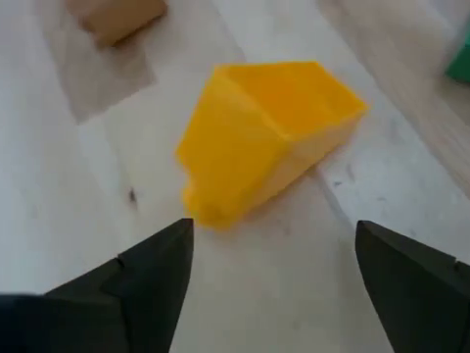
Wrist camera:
If the brown block at <112, 19> were pushed directly toward the centre of the photo, which way would it move in the image, left or right? Answer: right
To carry something from the yellow wedge-shaped block at <277, 113> over to the brown block at <112, 19>, which direction in the camera image does the arm travel, right or left? Answer: left
Towing the brown block at <112, 19> and the yellow wedge-shaped block at <277, 113> away from the lens together, is the brown block at <112, 19> the trailing one? Answer: no
If the true camera distance of the brown block at <112, 19> were mistakenly recorded as the distance of the yellow wedge-shaped block at <277, 113>, would the recorded value for the yellow wedge-shaped block at <277, 113> be too low or too high? Answer: too high
